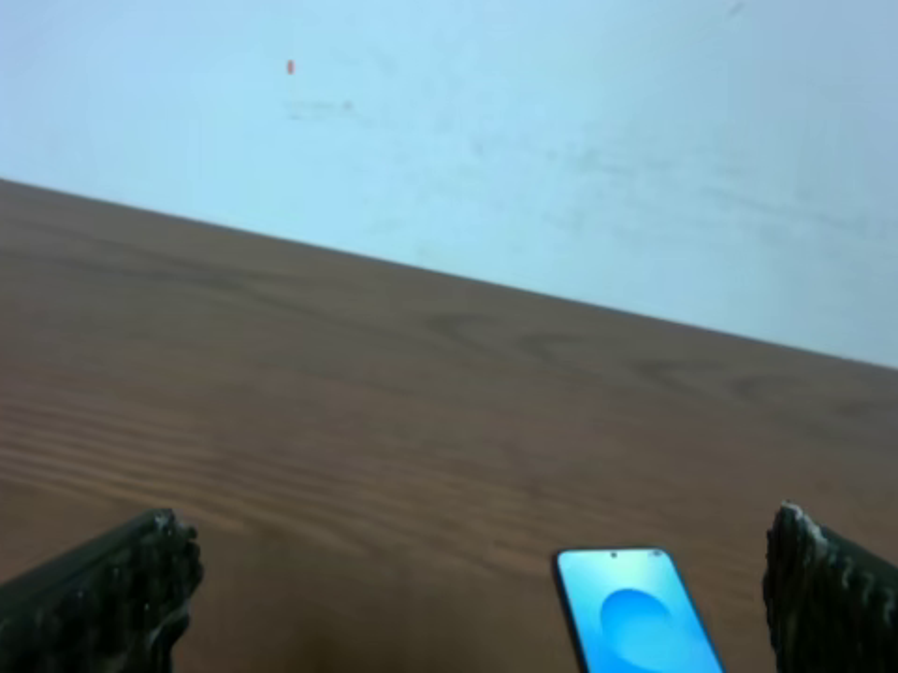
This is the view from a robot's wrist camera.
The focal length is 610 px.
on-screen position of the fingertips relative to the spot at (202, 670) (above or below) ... above
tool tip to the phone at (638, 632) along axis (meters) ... 0.144
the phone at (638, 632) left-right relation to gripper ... right
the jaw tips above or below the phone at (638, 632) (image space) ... above
